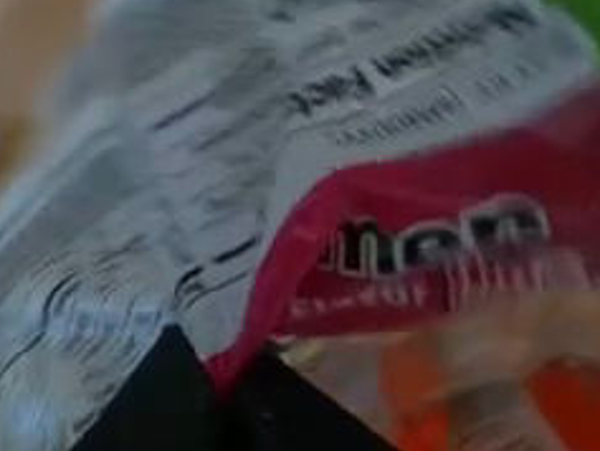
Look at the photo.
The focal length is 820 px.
(1) From the camera, how far is point (56, 100), in cm? Roughly is fine. Spell it out.
Solution: twenty-six centimetres
(2) how far is point (44, 120) from point (565, 386) in real life
I need it in cm. Roughly is fine. Spell it out.
Solution: nineteen centimetres
(3) what depth is point (44, 120) at
I need it in cm. Roughly is fine. Spell it out.
Solution: twenty-six centimetres
(4) how far is point (297, 399) from point (56, 100) in real life
I need it in cm. Roughly is fine. Spell it out.
Solution: twenty centimetres
(5) Report the depth value at point (345, 431). I need it in cm. Roughly is fine. Spell it out.
Solution: eight centimetres
